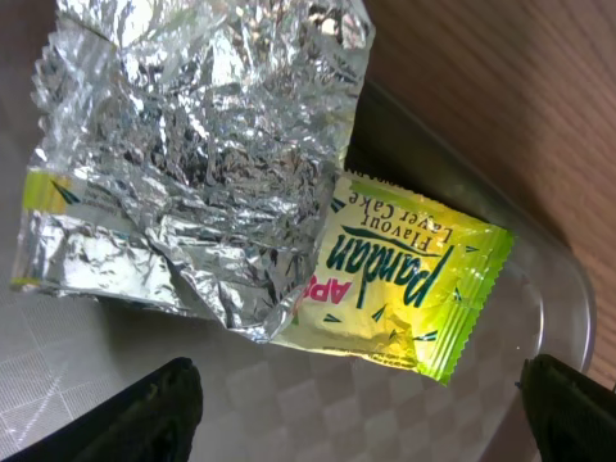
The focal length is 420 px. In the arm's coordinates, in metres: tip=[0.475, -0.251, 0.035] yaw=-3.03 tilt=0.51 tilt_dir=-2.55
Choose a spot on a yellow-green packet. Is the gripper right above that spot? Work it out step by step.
Yellow-green packet: at (411, 257)
Where the gripper would land: (318, 337)
Error right in the picture ≈ 0.029 m
Error up in the picture ≈ 0.020 m
Picture right, in the arm's axes = (cos(yaw), sin(yaw)) = (cos(-3.03), sin(-3.03)) = (-0.994, -0.111)
Picture up, in the arm's axes = (-sin(yaw), cos(yaw)) = (0.111, -0.994)
Move = error right × picture right + error up × picture up = 0.029 × (-0.994, -0.111) + 0.020 × (0.111, -0.994) = (-0.027, -0.023) m
Goal = tip + move = (0.475, -0.251) + (-0.027, -0.023) = (0.448, -0.274) m
Distance to move = √((-0.027)² + (-0.023)²) = 0.035 m
Lined up (within 0.02 m)? 0.035 ≥ 0.02, so no
